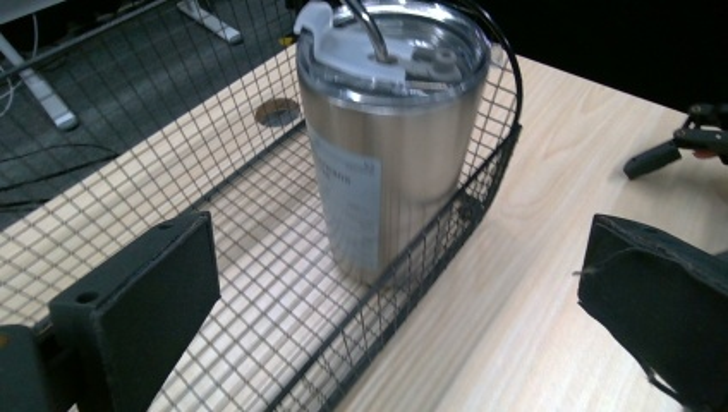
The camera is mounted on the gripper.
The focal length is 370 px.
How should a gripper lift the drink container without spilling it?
Grip it firmly around the sides of its body, keep it upright, and lift it straight up clear of the mesh.
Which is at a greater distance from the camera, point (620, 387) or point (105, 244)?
point (105, 244)
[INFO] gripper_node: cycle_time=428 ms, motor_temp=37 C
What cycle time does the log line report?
The log line reports a cycle time of 428 ms.
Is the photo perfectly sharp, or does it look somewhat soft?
It looks somewhat soft, with slight blur and grain.
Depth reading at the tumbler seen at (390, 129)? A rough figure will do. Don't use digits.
sixteen centimetres
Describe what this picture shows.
A metal tumbler with a clear lid and a straw stands in a black wire mesh basket on a light wooden table, with dark gripper fingers at the left and right edges.
